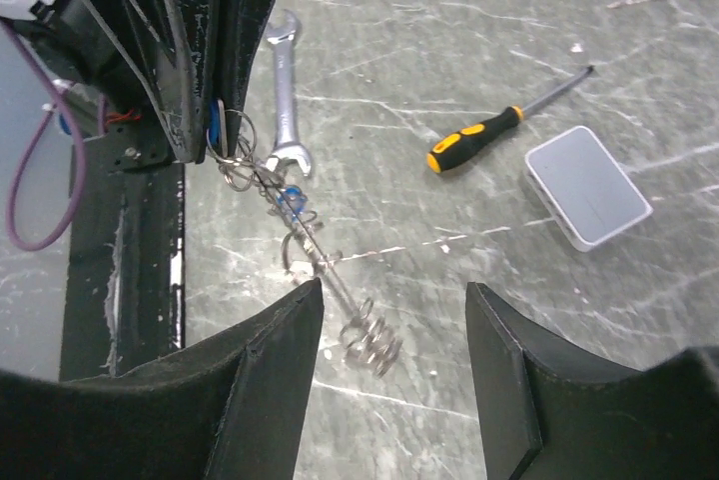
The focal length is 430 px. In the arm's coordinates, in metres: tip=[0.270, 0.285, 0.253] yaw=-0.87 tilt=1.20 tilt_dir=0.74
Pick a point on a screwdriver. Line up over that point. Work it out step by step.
Screwdriver: pixel (454, 150)
Spot straight below the gripper: (432, 349)
Gap right in the picture ≈ 0.025 m
Gap up in the picture ≈ 0.178 m
Picture right, in the arm's axes = (cos(yaw), sin(yaw)) = (cos(-0.87), sin(-0.87)) = (0.645, -0.764)
Picture up, in the arm's axes = (-sin(yaw), cos(yaw)) = (0.764, 0.645)
Move = gap right · picture right + gap up · picture up = 0.025 · (0.645, -0.764) + 0.178 · (0.764, 0.645) = (0.152, 0.096) m
New position = tip + move = (0.270, 0.285) + (0.152, 0.096) = (0.422, 0.381) m
Length of the move = √(0.152² + 0.096²) = 0.180 m
Lined up before the move (within 0.02 m)? 0.180 ≥ 0.02, so no
